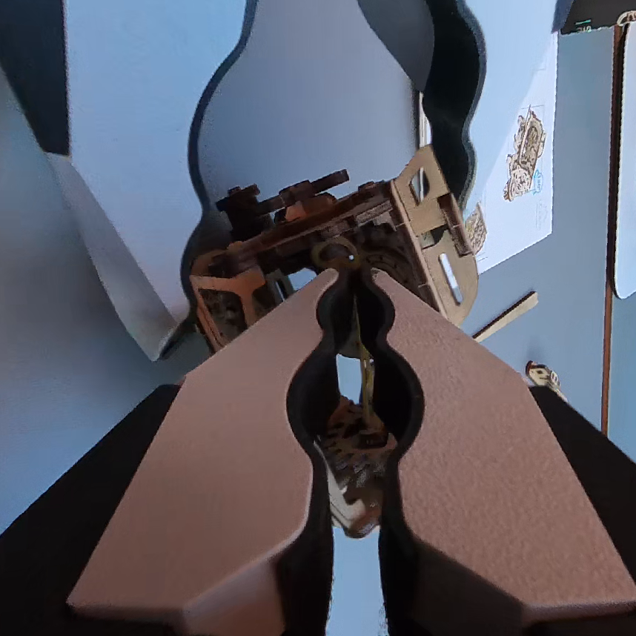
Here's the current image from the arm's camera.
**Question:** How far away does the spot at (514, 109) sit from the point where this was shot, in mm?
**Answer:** It's 133 mm away.

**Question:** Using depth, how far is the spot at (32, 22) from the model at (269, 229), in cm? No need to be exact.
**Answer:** The distance is about 7 cm.

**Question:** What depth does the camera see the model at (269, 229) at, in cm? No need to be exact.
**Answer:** Depth: 15 cm.

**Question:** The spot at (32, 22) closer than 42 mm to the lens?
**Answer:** No.

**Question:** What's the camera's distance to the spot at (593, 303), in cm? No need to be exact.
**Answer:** I'd estimate 45 cm.

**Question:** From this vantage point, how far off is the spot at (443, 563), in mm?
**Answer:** Approximately 67 mm.

